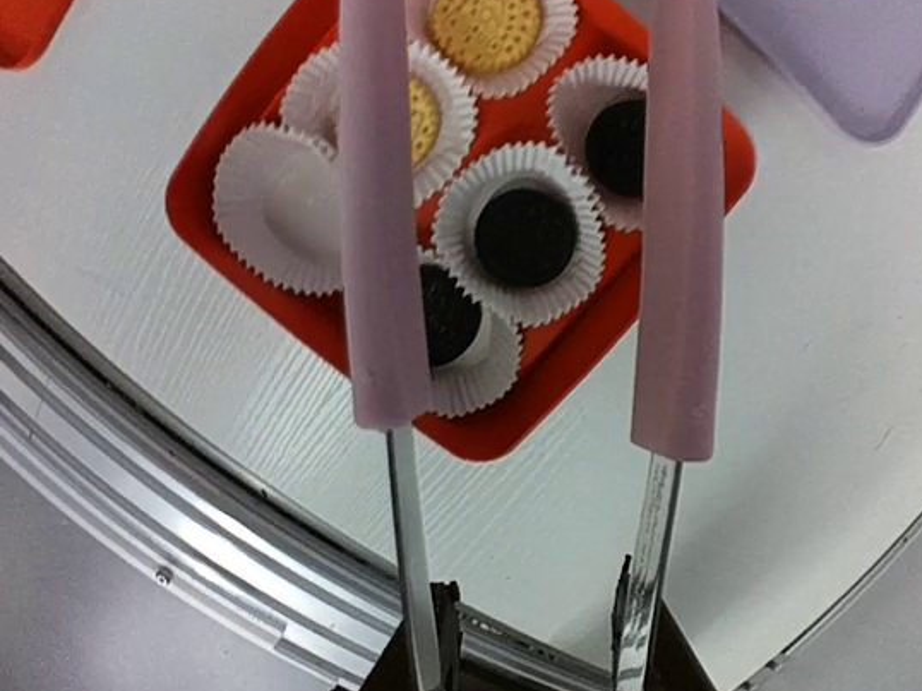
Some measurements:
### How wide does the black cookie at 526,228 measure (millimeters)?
Approximately 46 mm

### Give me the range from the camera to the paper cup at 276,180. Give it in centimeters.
Approximately 25.5 cm

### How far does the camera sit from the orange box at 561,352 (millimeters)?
Approximately 271 mm

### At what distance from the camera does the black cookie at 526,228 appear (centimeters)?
Approximately 26.3 cm

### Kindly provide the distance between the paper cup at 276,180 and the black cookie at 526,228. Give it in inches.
Approximately 4.8 in

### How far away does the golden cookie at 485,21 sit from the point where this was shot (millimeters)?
Approximately 237 mm

